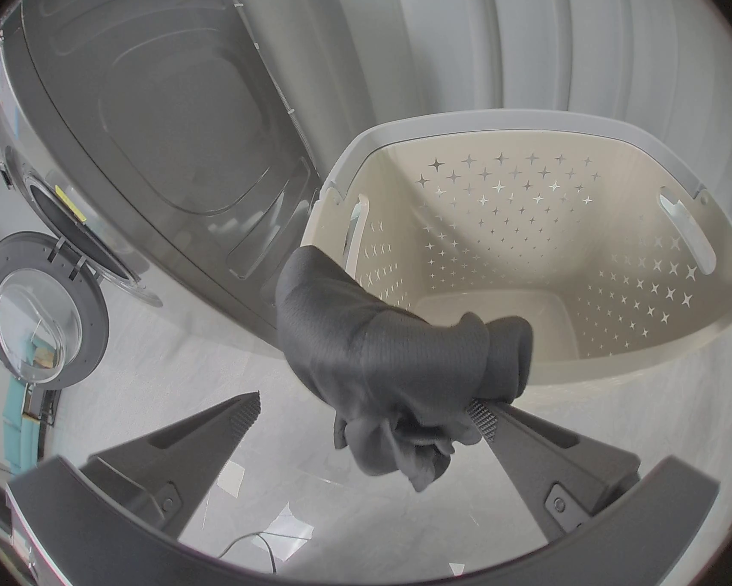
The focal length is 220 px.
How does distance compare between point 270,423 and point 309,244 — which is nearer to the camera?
point 309,244

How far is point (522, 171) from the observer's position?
226 mm

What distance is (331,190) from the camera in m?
0.171

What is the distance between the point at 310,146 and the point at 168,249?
476 mm

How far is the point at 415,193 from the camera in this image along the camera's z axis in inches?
11.20

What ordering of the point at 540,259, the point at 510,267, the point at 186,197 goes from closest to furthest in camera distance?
the point at 186,197, the point at 540,259, the point at 510,267

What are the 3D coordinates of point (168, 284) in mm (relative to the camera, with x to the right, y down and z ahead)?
(-255, -8, 226)

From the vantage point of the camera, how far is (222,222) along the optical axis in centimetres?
26.1

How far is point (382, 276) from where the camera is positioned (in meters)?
0.276

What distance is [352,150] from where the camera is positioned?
0.662ft

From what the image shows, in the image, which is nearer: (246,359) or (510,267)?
(510,267)

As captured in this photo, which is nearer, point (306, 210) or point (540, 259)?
point (540, 259)

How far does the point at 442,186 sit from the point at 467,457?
1.398 feet

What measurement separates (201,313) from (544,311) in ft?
2.091

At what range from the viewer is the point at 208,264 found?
24.6cm

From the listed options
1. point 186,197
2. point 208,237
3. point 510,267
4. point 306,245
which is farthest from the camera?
point 510,267

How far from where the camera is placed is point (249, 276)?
12.40 inches

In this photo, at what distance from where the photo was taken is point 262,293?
0.344 metres

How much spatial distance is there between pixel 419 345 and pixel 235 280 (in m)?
0.296

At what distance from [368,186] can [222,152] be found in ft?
0.724

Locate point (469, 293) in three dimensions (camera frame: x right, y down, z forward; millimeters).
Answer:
(228, 2, 463)

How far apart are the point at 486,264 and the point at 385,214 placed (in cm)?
23.5

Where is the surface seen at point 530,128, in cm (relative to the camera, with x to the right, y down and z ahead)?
(19.5, -18.9, 18.4)
